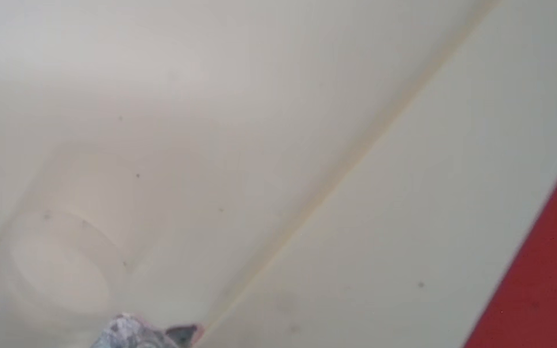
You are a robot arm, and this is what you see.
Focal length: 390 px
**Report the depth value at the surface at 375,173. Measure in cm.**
8 cm

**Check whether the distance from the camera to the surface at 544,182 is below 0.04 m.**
no

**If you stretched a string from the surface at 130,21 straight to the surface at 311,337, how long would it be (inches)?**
3 in

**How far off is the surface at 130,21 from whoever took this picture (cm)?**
7 cm

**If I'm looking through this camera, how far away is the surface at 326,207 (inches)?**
3 in

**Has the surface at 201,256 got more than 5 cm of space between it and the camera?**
yes

